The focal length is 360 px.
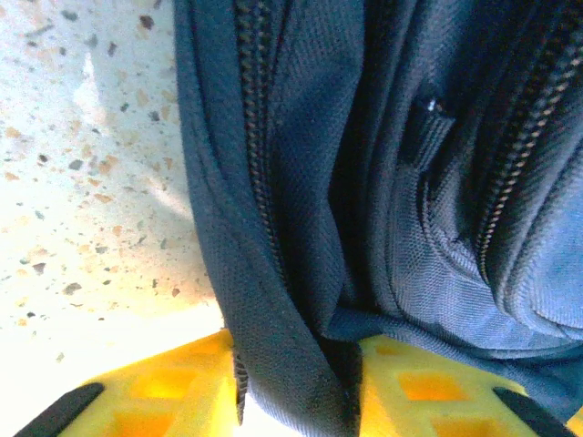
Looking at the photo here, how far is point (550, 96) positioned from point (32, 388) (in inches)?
4.88

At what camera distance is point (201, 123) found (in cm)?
6.8

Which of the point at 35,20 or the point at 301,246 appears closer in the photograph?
the point at 35,20

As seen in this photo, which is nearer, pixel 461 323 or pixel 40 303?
pixel 40 303

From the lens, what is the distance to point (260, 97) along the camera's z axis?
0.233 ft

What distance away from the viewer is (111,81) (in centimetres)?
6.6

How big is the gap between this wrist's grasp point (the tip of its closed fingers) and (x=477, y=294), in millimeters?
55

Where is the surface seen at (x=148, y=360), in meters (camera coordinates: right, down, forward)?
(-0.029, 0.029, 0.072)

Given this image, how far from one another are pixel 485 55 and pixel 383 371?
0.221 feet

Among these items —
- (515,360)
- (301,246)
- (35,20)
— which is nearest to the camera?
(35,20)

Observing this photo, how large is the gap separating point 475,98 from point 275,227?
5.1 cm

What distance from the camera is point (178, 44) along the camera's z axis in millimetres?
65

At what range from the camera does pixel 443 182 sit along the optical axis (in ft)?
0.268

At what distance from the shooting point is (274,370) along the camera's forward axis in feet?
0.251

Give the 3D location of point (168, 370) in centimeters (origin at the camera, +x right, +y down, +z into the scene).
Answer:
(-2.5, 3.1, 7.0)

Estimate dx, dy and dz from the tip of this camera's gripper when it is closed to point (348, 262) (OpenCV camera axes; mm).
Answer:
(14, -22, 2)

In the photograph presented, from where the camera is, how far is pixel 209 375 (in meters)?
0.067

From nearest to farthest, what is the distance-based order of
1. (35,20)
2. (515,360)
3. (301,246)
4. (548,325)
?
(35,20)
(301,246)
(548,325)
(515,360)

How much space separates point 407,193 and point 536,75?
33 mm

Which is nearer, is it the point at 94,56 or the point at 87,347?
the point at 94,56

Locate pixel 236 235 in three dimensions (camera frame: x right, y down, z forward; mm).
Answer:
(-11, 3, 72)

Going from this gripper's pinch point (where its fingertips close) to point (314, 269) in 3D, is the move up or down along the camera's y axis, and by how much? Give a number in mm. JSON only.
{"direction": "up", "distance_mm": 22}

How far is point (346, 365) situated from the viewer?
84 millimetres

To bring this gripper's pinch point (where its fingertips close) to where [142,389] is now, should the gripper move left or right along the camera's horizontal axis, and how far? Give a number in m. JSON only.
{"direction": "left", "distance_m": 0.028}

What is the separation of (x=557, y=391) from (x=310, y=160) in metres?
0.163

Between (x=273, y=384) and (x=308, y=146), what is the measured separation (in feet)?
0.172

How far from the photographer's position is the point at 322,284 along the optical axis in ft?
0.268
